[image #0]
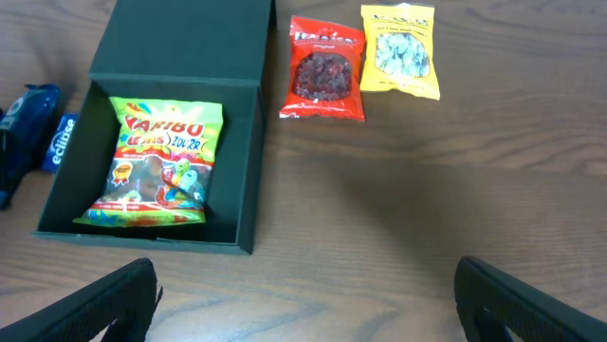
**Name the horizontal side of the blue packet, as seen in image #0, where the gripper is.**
right

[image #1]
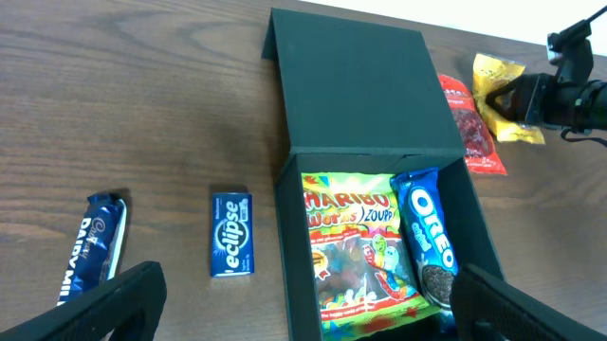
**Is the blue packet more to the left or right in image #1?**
right

